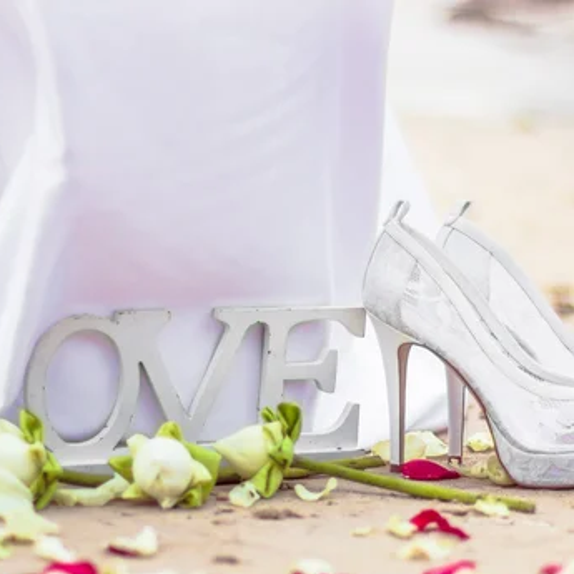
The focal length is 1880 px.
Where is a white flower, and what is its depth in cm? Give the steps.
Position in the image: (163, 470)
Endpoints: (133, 461), (208, 479)
Span in pixels = √((208 - 133)² + (479 - 461)²) = 77 px
Actual span ≈ 4.9 cm
Depth = focal length × actual span / span in pixels = 1880 × 4.9 / 77 = 119.6 cm
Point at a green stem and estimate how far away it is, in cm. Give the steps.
Position in the image: (223, 476)
Endpoints: (57, 479), (383, 463)
Span in pixels = √((383 - 57)² + (479 - 463)²) = 326 px
Actual span ≈ 21.6 cm
Depth = focal length × actual span / span in pixels = 1880 × 21.6 / 326 = 124.6 cm
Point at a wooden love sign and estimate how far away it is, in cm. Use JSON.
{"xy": [140, 358], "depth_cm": 132.7}
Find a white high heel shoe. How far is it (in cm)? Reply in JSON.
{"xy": [493, 371], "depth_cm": 130.1}
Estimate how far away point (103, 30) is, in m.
1.26
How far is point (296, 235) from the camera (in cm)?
137.3
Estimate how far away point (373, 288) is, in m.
1.34
